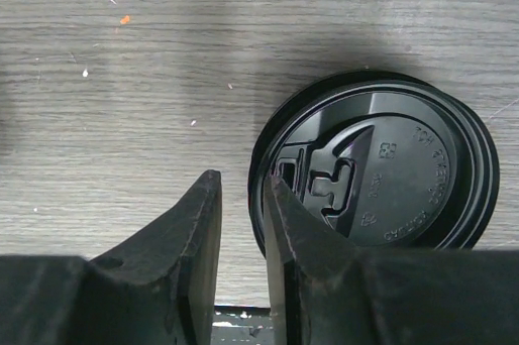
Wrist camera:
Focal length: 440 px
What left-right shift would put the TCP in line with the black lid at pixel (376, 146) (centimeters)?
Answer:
Right: 5.0 centimeters.
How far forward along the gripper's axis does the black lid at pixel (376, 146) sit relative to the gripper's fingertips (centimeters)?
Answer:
1.7 centimeters.
